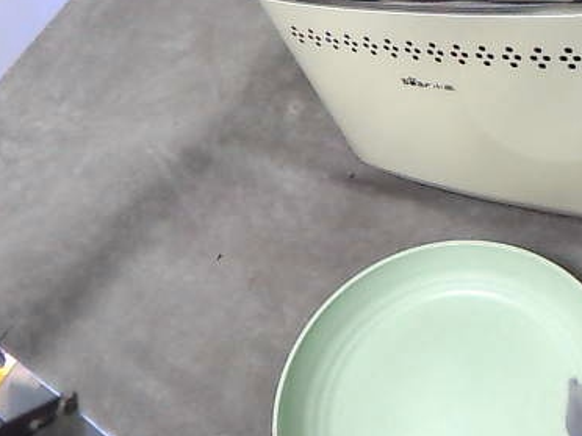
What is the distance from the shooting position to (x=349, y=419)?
41.4 centimetres

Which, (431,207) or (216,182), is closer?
(431,207)

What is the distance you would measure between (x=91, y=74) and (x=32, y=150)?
108mm

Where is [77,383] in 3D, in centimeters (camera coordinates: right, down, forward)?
(-16.3, 12.8, 54.4)

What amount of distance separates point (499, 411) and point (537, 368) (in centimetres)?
3.3

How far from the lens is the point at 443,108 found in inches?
15.12

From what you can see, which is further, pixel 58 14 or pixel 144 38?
pixel 58 14

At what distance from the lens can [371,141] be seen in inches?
18.47

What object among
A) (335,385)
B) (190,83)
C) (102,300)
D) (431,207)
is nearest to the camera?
(335,385)

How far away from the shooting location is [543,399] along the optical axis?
14.64 inches

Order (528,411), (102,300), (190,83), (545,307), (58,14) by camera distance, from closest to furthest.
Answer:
(528,411)
(545,307)
(102,300)
(190,83)
(58,14)

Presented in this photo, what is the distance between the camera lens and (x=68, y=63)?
84.6 centimetres

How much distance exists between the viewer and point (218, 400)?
0.474 metres

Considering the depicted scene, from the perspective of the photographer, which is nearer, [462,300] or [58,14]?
[462,300]

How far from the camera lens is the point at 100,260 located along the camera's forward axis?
2.027 feet

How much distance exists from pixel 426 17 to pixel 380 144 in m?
0.140

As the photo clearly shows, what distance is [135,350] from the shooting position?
0.536 metres

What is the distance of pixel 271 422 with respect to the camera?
0.444 meters

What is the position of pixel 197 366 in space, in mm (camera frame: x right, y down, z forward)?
(-66, 106, 499)

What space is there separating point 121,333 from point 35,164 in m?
0.278

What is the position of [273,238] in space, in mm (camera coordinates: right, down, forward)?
(-14, 16, 538)

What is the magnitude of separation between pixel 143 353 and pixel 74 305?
101 millimetres

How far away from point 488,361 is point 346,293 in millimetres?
99
